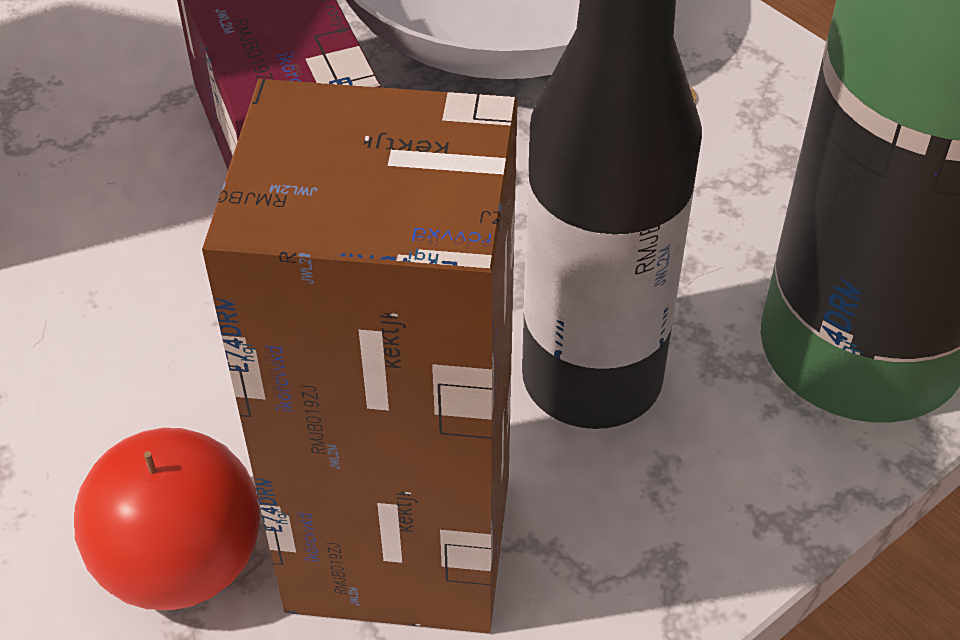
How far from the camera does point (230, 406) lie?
579 millimetres

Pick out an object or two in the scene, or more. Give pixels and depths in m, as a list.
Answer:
- box (373, 342): 0.388 m

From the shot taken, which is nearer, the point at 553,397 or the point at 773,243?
the point at 553,397

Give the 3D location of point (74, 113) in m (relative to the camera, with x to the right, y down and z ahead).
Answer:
(-0.203, -0.104, 0.698)

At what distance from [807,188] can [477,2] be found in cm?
28.8

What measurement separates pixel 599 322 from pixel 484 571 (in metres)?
0.10

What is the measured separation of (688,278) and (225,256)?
303 millimetres

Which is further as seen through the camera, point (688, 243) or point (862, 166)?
point (688, 243)

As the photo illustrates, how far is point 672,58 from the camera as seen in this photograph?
1.485 feet

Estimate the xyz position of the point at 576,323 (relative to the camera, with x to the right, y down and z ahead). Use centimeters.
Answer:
(3.6, 0.1, 52.3)

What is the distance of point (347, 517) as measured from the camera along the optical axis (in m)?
0.46

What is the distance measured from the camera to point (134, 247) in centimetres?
63.8

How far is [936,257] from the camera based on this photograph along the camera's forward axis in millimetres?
496

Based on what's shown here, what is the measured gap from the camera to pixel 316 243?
366 mm

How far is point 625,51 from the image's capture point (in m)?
0.44

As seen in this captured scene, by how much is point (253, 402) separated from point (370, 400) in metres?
0.04

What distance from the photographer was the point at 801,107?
699 millimetres

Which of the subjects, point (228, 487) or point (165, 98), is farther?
point (165, 98)
